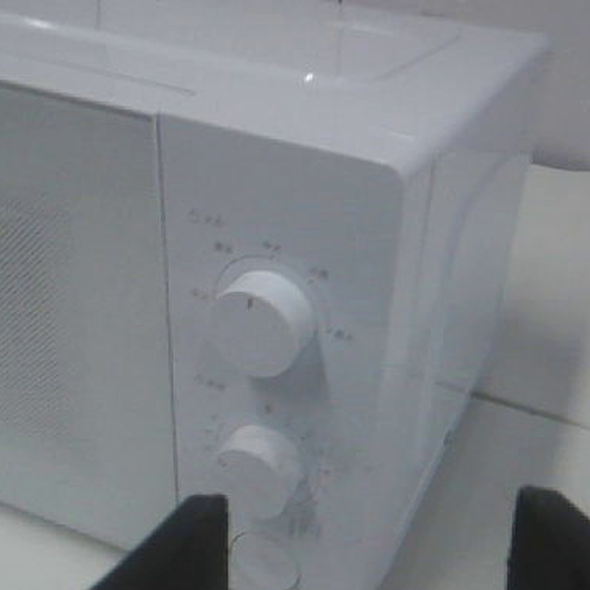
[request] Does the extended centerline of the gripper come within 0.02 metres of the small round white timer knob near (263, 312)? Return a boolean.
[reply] False
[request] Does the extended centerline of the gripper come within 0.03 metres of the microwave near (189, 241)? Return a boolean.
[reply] False
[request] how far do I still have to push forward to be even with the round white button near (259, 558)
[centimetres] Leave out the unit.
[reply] 20.6
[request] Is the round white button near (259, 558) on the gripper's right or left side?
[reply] left
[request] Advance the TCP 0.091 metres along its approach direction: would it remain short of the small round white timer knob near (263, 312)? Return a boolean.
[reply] True
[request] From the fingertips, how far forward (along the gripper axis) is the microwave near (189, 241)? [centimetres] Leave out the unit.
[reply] 18.7
